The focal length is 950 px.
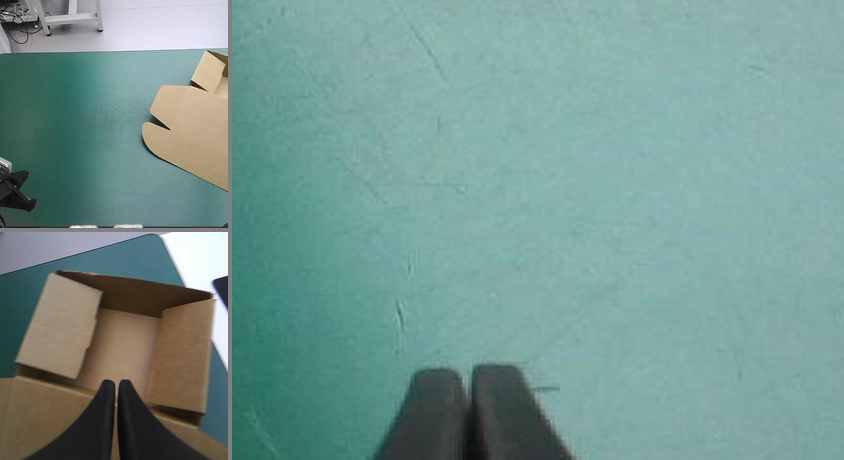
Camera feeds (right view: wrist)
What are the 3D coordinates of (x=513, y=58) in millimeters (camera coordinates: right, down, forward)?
(-9, -60, 332)

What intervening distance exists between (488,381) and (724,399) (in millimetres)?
191

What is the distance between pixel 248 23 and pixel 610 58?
13.1 centimetres

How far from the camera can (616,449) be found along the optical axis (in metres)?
0.282

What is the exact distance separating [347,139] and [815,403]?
0.169 metres

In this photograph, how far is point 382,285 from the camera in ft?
0.977

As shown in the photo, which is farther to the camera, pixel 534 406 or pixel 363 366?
pixel 363 366

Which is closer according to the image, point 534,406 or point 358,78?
point 534,406

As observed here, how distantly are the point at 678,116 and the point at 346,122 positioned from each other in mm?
113

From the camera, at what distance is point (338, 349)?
11.39 inches

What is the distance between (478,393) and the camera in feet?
0.353

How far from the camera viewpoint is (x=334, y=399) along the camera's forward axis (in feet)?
0.930

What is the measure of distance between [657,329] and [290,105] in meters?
0.145

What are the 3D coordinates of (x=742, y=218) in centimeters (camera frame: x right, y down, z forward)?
(6.6, -0.4, 31.3)

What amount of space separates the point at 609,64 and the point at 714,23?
0.042 meters

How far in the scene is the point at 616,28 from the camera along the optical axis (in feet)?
1.112

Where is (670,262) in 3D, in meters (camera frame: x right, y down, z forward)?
(0.042, 0.010, 0.306)

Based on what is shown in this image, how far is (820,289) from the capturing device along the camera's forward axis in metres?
0.306

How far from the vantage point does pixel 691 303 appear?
30.1 cm

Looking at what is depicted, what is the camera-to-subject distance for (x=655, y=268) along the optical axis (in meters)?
0.305

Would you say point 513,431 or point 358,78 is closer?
point 513,431
